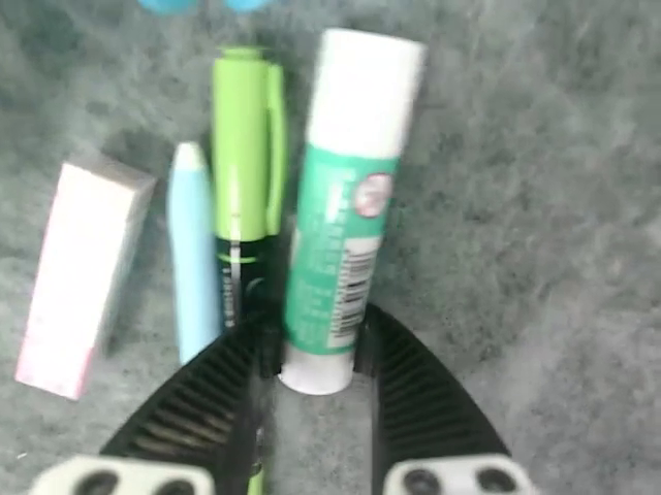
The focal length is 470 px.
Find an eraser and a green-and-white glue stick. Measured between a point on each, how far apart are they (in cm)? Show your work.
Eraser: at (77, 279), depth: about 10.8 cm
Green-and-white glue stick: at (346, 217), depth: about 10.2 cm
Difference across the image: about 6.3 cm
Depth difference = 10.8 - 10.2 = 0.6 cm
Straight-line distance = sqrt(difference across the image^2 + depth difference^2) = sqrt(6.3^2 + 0.6^2) = 6.3 cm
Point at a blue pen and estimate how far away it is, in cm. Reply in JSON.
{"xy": [193, 259], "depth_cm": 11.1}
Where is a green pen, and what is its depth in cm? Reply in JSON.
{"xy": [245, 155], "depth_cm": 10.2}
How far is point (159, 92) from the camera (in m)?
0.106
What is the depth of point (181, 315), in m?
0.118
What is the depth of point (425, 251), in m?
0.119
